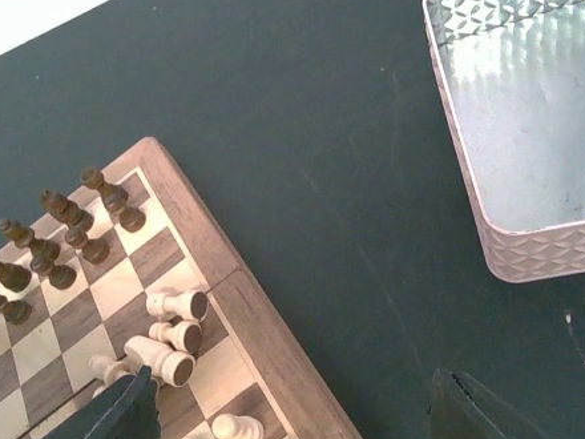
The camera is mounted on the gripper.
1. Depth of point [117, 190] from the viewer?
approx. 337 mm
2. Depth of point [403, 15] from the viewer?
approx. 375 mm
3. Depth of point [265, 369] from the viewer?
approx. 250 mm
